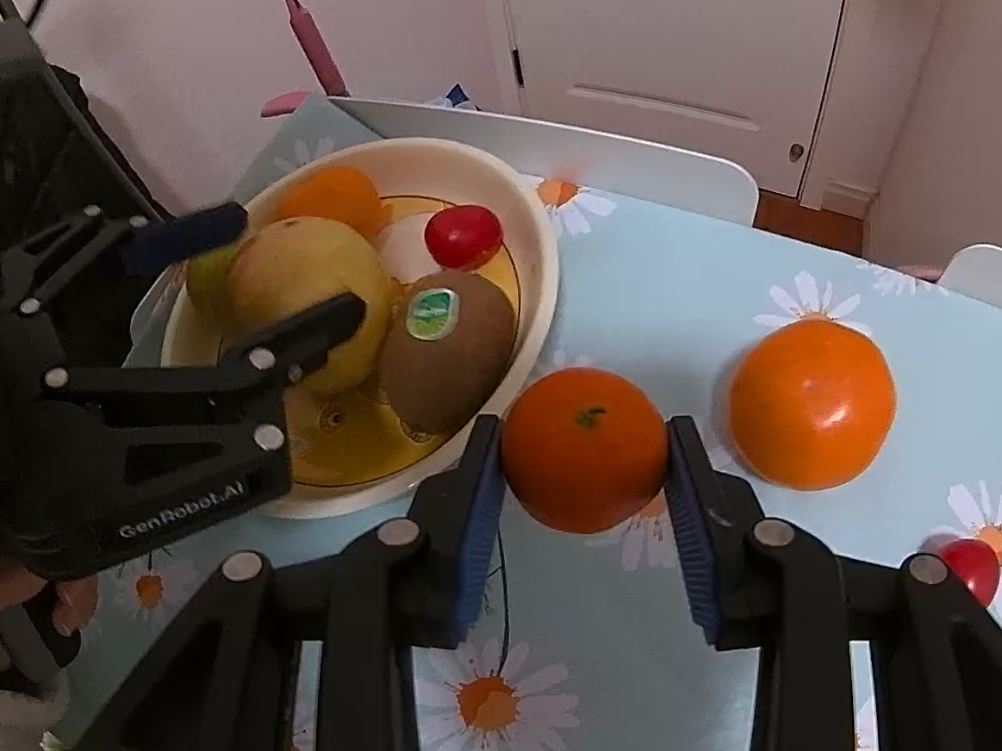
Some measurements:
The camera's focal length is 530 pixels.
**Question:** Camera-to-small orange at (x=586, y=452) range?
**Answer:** 98 mm

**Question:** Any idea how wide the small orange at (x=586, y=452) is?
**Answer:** 34 mm

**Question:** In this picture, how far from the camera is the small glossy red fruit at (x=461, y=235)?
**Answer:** 231 mm

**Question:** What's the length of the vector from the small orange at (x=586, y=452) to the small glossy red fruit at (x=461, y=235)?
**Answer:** 155 mm

